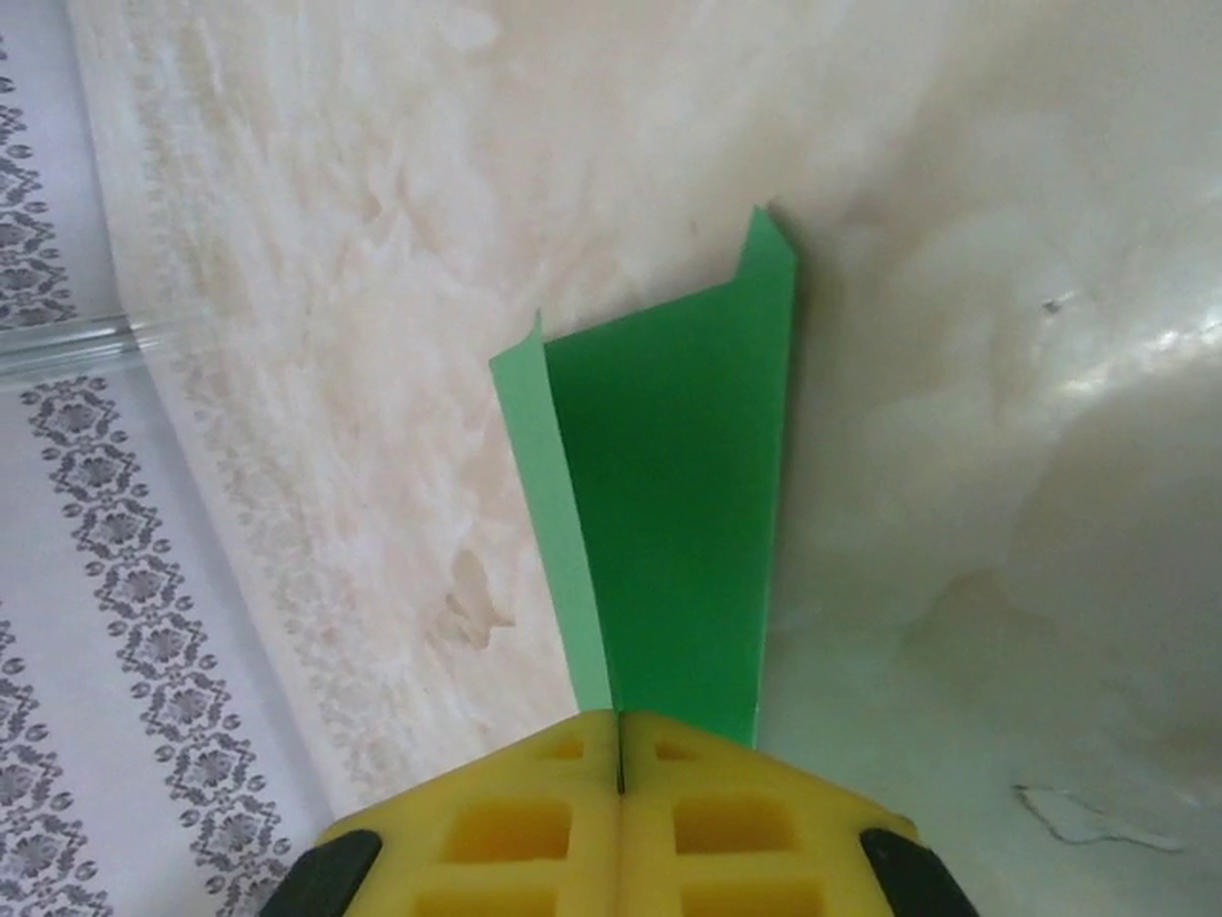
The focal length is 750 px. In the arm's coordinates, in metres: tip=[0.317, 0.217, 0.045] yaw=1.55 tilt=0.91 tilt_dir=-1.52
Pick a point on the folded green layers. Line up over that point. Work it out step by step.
Folded green layers: at (676, 516)
Where the gripper would land: (805, 630)
Offset right in the image ≈ -0.023 m
Offset up in the image ≈ 0.012 m
Image right, in the arm's axes = (cos(yaw), sin(yaw)) = (cos(1.55), sin(1.55)) = (0.021, 1.000)
Image up, in the arm's axes = (-sin(yaw), cos(yaw)) = (-1.000, 0.021)
Move = offset right × image right + offset up × image up = -0.023 × (0.021, 1.000) + 0.012 × (-1.000, 0.021) = (-0.012, -0.023) m
Goal = tip + move = (0.317, 0.217) + (-0.012, -0.023) = (0.305, 0.194) m
Distance to move = √((-0.012)² + (-0.023)²) = 0.026 m
Lined up before the move (within 0.02 m)? 0.026 ≥ 0.02, so no
